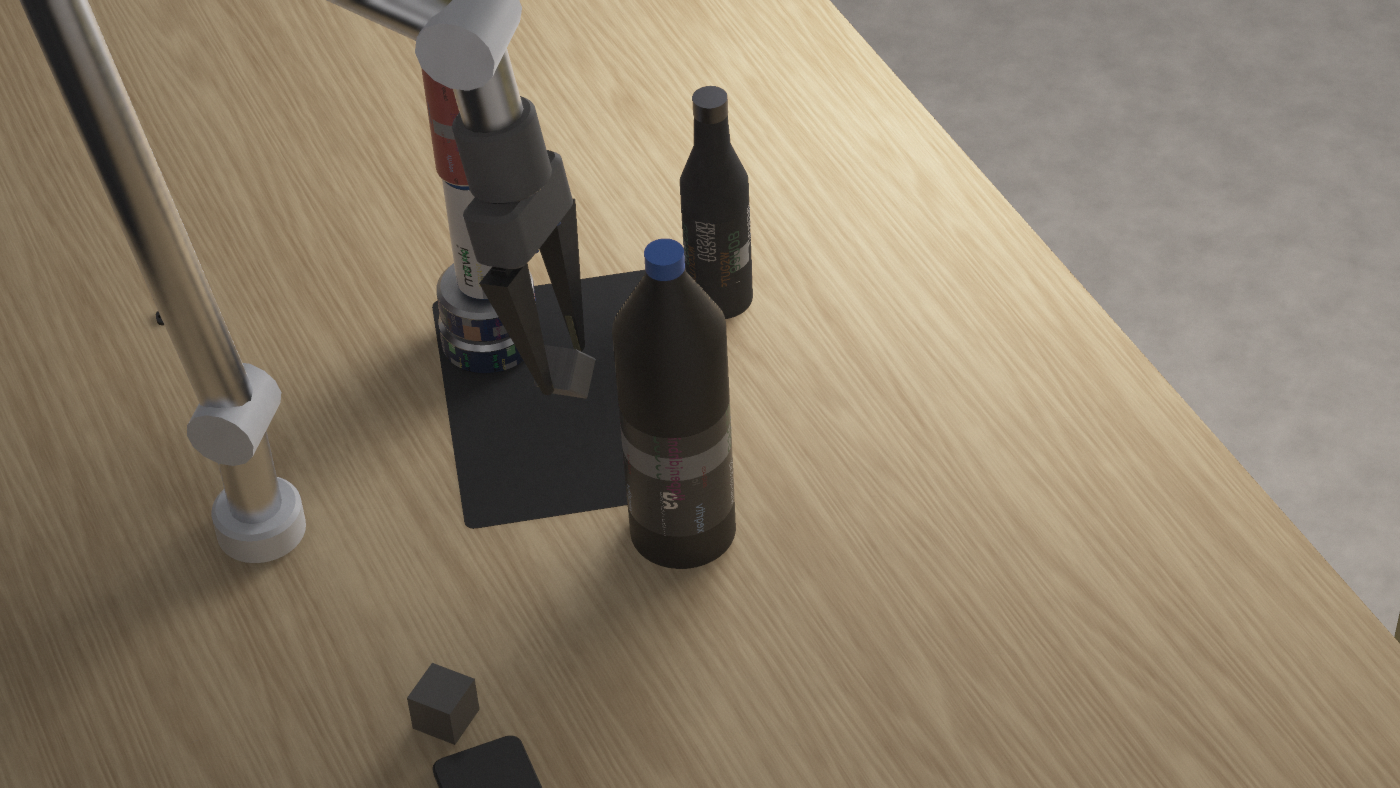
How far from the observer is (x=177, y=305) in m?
2.069

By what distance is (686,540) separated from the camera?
86.75 inches

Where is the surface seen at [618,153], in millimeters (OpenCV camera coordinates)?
(-78, -230, 2601)

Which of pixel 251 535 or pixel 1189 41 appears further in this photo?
pixel 1189 41

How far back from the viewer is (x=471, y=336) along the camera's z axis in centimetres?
236.7

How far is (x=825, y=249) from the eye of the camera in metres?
2.493

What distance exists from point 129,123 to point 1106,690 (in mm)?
859

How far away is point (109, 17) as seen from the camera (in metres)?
2.784

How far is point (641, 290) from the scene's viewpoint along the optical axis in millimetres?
2057

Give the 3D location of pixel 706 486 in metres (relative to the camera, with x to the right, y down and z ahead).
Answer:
(0.005, 0.074, 2.167)

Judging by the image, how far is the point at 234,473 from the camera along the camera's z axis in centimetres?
219.4

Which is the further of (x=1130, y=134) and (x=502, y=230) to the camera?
(x=1130, y=134)

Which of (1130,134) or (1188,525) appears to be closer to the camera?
(1188,525)

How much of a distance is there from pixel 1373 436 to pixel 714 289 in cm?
148.4

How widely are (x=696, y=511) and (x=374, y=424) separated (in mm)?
338

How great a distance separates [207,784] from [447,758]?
0.610 ft

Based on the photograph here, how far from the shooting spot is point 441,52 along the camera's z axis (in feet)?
6.012
